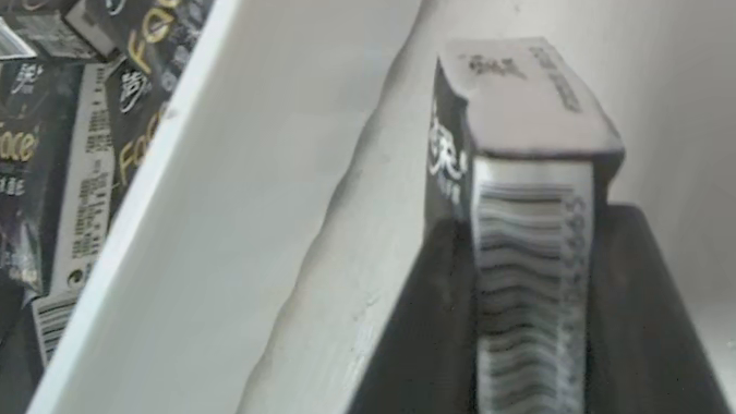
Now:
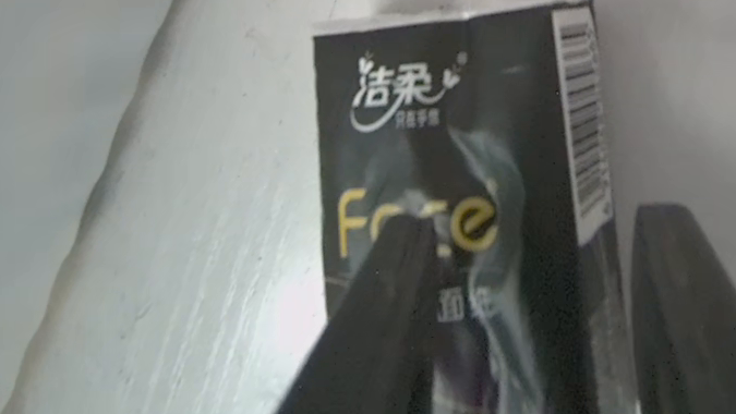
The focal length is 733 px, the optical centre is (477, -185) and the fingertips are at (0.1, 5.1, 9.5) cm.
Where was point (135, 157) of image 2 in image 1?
[373, 160]
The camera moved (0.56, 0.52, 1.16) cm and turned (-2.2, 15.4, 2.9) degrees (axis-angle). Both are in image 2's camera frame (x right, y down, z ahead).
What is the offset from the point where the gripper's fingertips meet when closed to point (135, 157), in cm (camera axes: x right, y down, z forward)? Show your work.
Match in image 1: (373, 160)
Lens distortion: small
Without the rotation = (373, 160) rotated by (2.2, -15.4, -2.9) degrees = (181, 161)
Parallax in x = 181 - 135 = 46 px
Pixels from centre = 181 - 477 = -296 px
Depth = (focal length × move right - pixels from centre × move ahead) / parallax = (733 × 0.56 - (-296) × 1.16) / 46 = (410.48 - (-343.36)) / 46 = 753.84 / 46 = 16.4 cm
Right of the camera ≈ -7.7 cm
Down from the camera ≈ 7.2 cm
From the fingertips = (right, down, depth) - fingertips = (-7.7, 7.2, 16.4) - (0.1, 5.1, 9.5) = (-7.8, 2.1, 6.9) cm
Between the fingers? no
